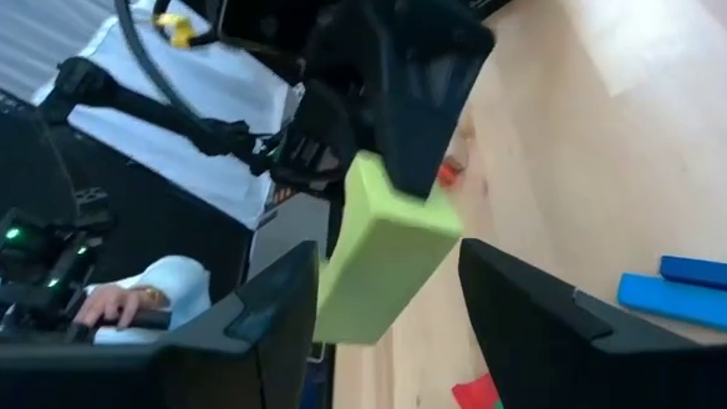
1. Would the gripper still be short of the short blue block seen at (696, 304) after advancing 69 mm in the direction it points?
yes
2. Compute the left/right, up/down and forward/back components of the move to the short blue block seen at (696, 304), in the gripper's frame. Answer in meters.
It's 0.221 m to the right, 0.110 m down and 0.127 m forward in the gripper's frame.
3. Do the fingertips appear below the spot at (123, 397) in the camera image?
No.
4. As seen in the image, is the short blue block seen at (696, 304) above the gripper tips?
No.
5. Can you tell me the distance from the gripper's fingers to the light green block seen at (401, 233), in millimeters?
8 mm from the fingertips.
